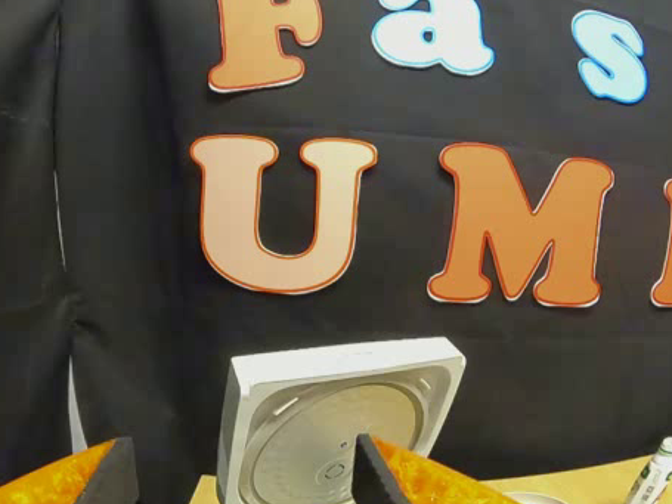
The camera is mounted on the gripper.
Estimate the true distance between the point at (434,185) and the point at (104,59). (Unit: cm) Answer: 69.1 centimeters
How far into the scene is the point at (104,59), counting from the camera, in cm? Answer: 78.2 centimeters
Find the depth of the point at (353,110). (Unit: cm) Answer: 80.4 centimeters
distance camera the point at (247,130)
(Unit: cm) Answer: 81.5 centimeters
How far does the point at (434,185) lie from the point of view of this shot, in cm? Answer: 81.1 centimeters
What depth would a depth sensor at the camera report for the point at (245,223), in cm? Answer: 83.7 centimeters
What depth would a depth sensor at the camera report for the point at (170,161), in cm? Answer: 84.7 centimeters
